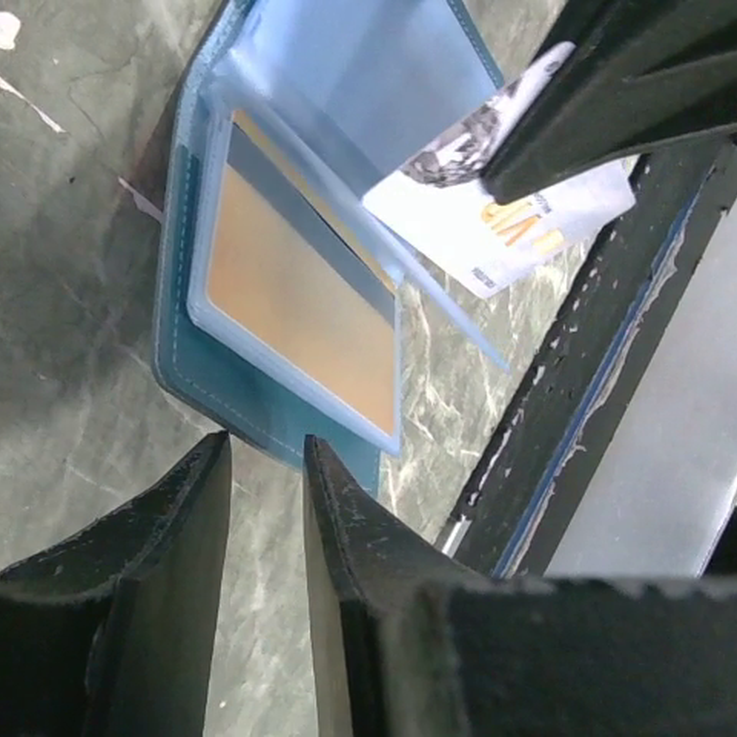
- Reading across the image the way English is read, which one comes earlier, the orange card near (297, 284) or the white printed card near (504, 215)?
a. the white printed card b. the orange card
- b
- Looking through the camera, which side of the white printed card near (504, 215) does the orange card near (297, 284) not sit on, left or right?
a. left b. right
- b
